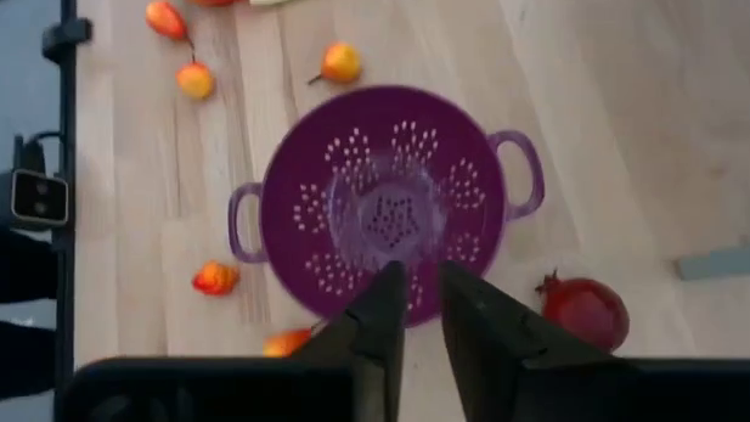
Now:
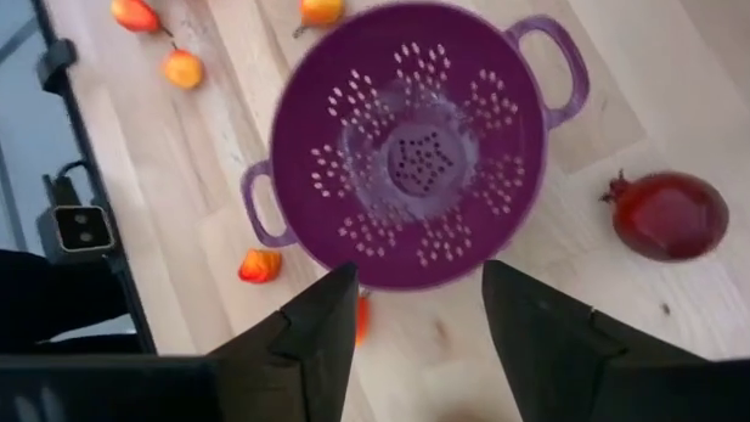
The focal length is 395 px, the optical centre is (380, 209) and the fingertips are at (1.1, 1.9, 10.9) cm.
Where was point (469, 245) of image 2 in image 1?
[419, 303]
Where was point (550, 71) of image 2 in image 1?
[516, 175]
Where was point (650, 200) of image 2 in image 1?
[574, 298]
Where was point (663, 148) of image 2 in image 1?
[590, 261]
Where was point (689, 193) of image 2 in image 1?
[603, 300]
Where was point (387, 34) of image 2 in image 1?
[392, 109]
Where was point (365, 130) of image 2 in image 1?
[350, 181]
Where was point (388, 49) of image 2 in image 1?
[390, 120]
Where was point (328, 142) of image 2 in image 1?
[316, 183]
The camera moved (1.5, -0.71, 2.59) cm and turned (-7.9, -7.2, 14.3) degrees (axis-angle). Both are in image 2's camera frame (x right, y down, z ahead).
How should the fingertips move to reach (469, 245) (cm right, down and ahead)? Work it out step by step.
Match in image 1: (419, 303)
Lens distortion: small
With the camera's turn undone = (419, 303) rotated by (7.9, 7.2, -14.3) degrees = (484, 230)
Disparity in x = 484 - 469 = 15 px
Pixels from centre = 484 - 380 = 104 px
Depth = (focal length * move right - pixels from centre * move ahead) / disparity = (395 * 1.5 - 104 * 2.59) / 15 = (592.5 - 269.36) / 15 = 323.14 / 15 = 21.5 cm
Right of the camera = (x - centre x) * depth / focal length = (469 - 380) * 21.5 / 395 = 4.8 cm
Down from the camera = (y - centre y) * depth / focal length = (245 - 209) * 21.5 / 395 = 2.0 cm
Offset = (right, down, depth) - fingertips = (4.8, 2.0, 21.5) - (1.1, 1.9, 10.9) = (3.7, 0.1, 10.6) cm
Between the fingers? no
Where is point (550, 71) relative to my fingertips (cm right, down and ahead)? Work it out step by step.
Match in image 1: (516, 175)
Lens distortion: small
With the camera's turn undone = (516, 175) rotated by (7.9, 7.2, -14.3) degrees = (558, 74)
Disparity in x = 558 - 550 = 8 px, too small to triangulate
Estimated depth ~ 24.6 cm
Right of the camera ~ 10.7 cm
Down from the camera ~ -8.7 cm
Offset = (right, down, depth) - fingertips = (10.7, -8.7, 24.6) - (1.1, 1.9, 10.9) = (9.6, -10.6, 13.7) cm
Between the fingers? no
